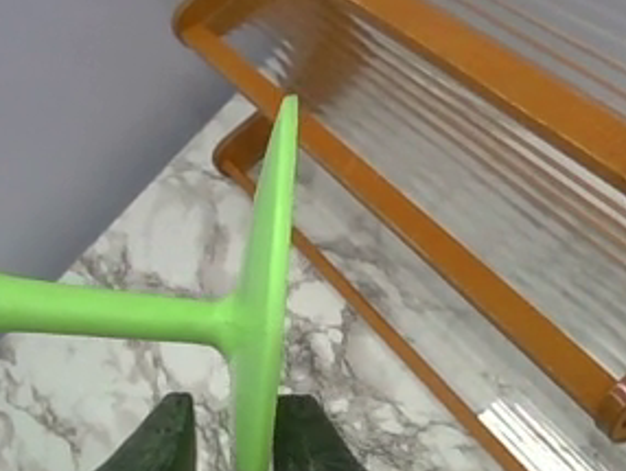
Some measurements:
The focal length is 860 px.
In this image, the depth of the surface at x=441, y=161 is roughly 740 millimeters.
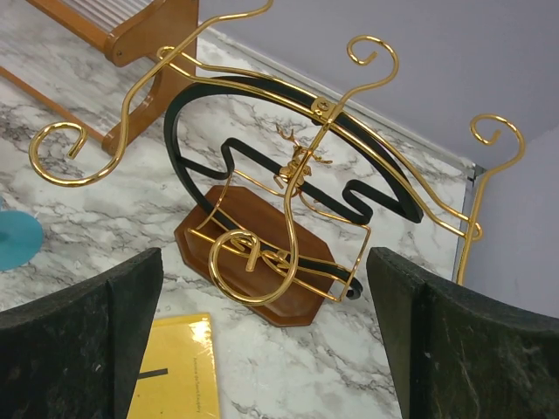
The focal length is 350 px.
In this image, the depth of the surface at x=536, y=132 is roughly 565 millimeters.
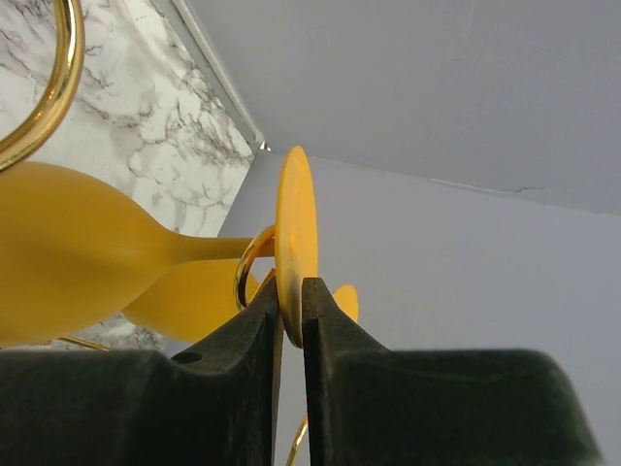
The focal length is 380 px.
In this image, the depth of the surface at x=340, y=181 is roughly 619 millimeters.
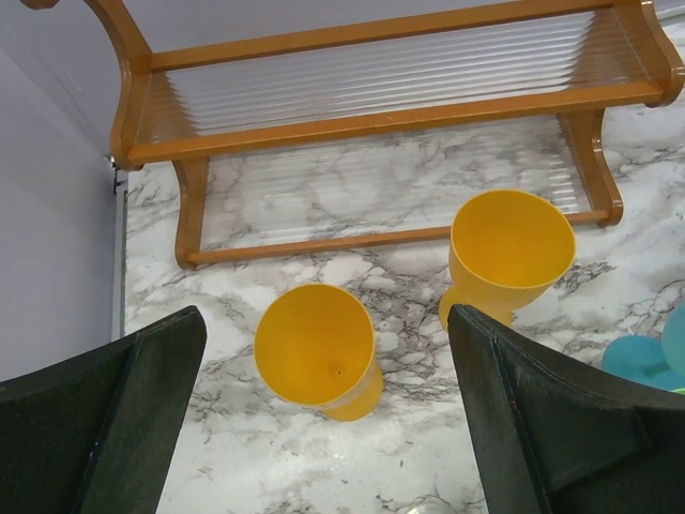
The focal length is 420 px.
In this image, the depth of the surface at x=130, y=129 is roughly 391 millimeters.
